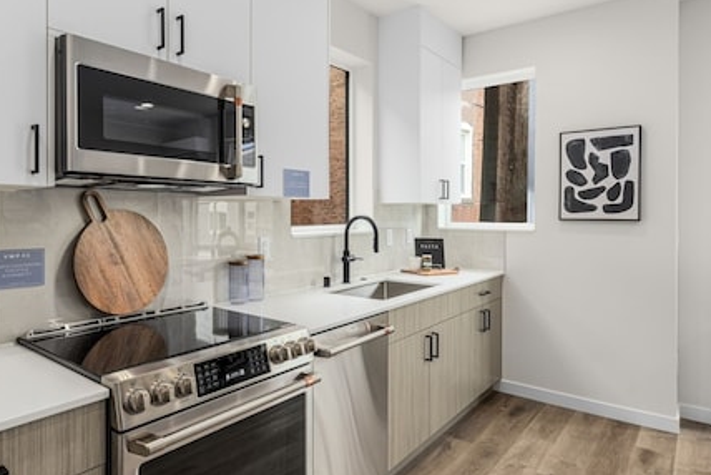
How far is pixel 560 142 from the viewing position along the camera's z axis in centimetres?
362

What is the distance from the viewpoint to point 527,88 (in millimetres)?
3870

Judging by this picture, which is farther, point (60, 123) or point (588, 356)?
point (588, 356)

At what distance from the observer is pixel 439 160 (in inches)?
144

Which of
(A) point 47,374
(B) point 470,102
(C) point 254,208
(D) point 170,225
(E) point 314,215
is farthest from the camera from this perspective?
(B) point 470,102

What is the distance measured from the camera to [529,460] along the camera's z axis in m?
2.92

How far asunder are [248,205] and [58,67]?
1.20 metres

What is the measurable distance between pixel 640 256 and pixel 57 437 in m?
3.34

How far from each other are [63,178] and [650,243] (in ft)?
10.8

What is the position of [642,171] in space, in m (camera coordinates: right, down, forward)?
(1.73, -0.41, 3.35)

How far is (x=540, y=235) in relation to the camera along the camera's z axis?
3742 millimetres

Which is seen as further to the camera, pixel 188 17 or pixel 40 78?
pixel 188 17

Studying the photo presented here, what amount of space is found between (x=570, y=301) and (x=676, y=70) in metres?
1.55

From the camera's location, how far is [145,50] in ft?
5.17

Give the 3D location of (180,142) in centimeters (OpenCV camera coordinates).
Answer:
(-59, -32, 163)

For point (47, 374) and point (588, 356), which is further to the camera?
point (588, 356)

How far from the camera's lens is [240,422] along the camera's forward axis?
61.2 inches

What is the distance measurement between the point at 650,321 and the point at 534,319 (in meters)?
0.68

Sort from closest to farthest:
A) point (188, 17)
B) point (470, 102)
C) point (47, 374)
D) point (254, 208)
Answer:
point (47, 374) < point (188, 17) < point (254, 208) < point (470, 102)

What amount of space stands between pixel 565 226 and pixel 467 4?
5.30ft

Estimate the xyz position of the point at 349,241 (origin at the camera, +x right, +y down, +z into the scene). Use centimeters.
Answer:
(-5, 2, 325)

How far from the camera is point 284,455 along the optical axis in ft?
5.76

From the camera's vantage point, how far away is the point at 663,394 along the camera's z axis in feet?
11.1
